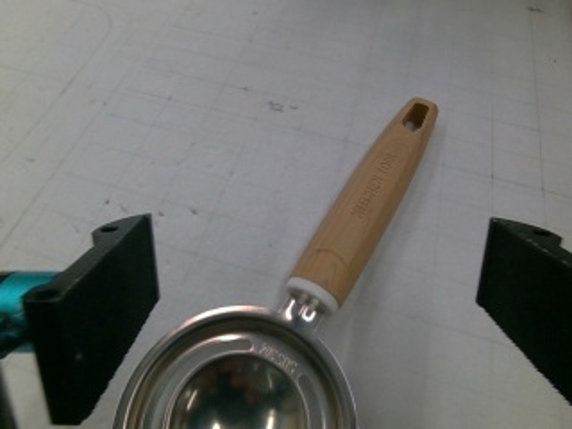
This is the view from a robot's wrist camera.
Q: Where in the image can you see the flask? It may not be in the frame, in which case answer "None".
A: None
Q: How far is pixel <72, 274> from where the picture was taken (mm)?
A: 72
Q: Give a pixel on a scoop, and its distance along the optical axis in mm. It may not be in the frame, in which case answer "None".
A: <320, 295>, 133 mm
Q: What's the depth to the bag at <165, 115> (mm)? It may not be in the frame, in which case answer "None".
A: None
